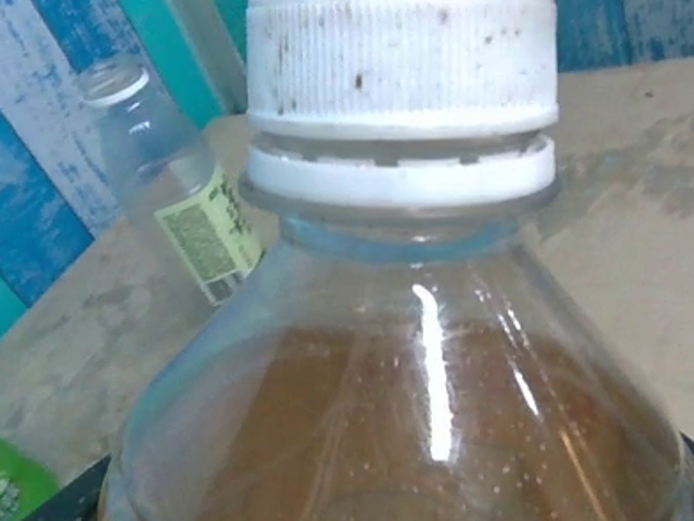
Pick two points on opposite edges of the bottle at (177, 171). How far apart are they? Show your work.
Actual size ≈ 6.3 cm
Edge pixels: (122, 205), (212, 151)
Size in the image = √((212 - 122)² + (205 - 151)²) = 105 px
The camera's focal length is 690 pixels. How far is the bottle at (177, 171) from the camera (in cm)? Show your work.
Depth = focal length · actual size / size in the image = 690 · 6.3 / 105 = 41.4 cm
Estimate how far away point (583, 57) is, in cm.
70.4
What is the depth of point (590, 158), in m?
0.528
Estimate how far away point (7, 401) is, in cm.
51.2
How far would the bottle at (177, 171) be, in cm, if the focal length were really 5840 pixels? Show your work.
Depth = focal length · actual size / size in the image = 5840 · 6.3 / 105 = 350.4 cm
